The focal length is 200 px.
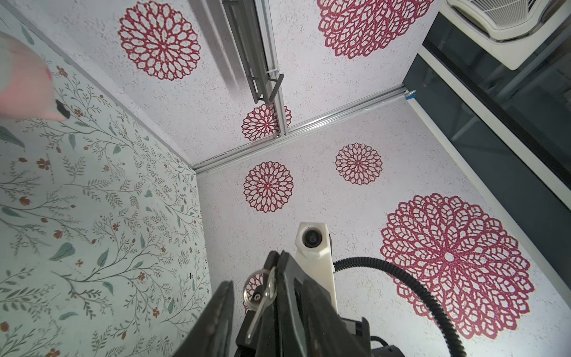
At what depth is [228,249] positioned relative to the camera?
29.50 inches

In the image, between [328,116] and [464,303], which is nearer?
[464,303]

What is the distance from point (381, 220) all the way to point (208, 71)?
0.702m

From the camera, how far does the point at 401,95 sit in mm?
829

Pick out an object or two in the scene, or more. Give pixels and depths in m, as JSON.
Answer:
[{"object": "small silver key", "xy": [271, 287], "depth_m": 0.117}]

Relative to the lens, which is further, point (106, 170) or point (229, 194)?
point (229, 194)

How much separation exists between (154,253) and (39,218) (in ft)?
0.744

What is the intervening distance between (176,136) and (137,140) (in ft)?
0.630

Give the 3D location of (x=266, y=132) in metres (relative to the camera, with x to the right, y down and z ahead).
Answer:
(-0.011, -0.175, 0.842)

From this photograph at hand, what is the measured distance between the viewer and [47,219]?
0.918 feet

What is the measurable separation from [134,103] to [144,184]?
23.7 centimetres

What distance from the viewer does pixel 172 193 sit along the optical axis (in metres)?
0.620

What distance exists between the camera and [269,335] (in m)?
0.121

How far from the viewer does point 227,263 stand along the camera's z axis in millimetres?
730

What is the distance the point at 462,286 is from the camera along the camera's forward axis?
578mm

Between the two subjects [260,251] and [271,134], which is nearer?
[260,251]

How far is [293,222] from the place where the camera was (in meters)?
0.738

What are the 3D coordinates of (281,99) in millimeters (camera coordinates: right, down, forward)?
(43, -244, 670)
